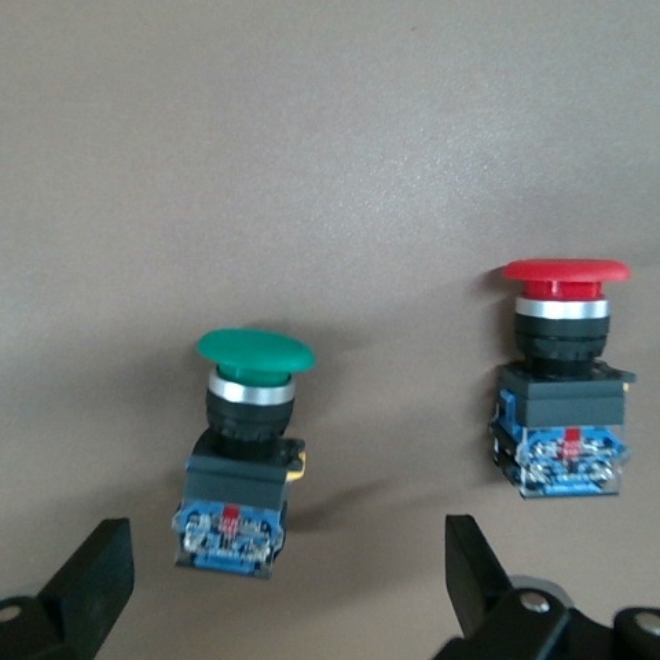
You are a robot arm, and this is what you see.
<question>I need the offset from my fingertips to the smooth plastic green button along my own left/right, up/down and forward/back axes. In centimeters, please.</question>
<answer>left by 1.1 cm, then up by 5.2 cm, then forward by 1.1 cm</answer>
